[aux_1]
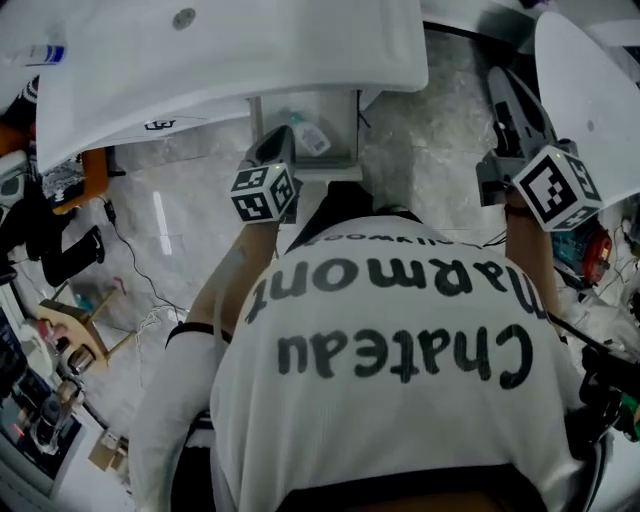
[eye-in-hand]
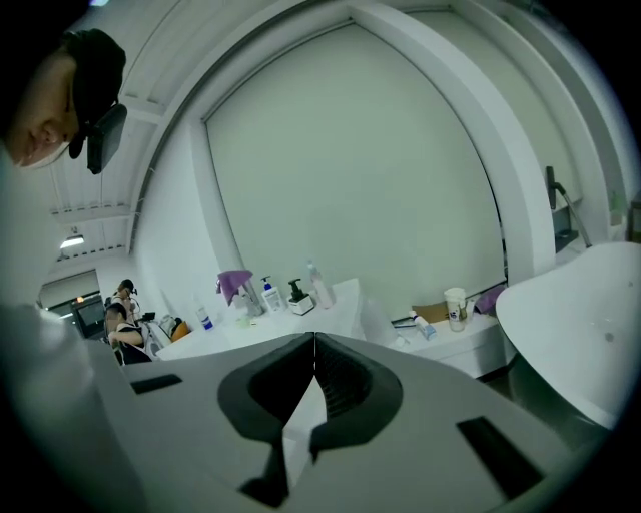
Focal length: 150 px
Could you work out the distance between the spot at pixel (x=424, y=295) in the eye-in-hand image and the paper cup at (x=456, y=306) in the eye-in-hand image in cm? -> About 19.6 centimeters.
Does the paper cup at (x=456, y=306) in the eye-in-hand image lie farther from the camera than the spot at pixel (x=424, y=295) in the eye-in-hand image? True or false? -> False
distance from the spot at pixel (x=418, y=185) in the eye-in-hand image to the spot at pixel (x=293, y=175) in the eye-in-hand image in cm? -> approx 62.8 centimeters
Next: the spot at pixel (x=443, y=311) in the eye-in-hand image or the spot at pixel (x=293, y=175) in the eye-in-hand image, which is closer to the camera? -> Pretty sure it's the spot at pixel (x=443, y=311) in the eye-in-hand image.
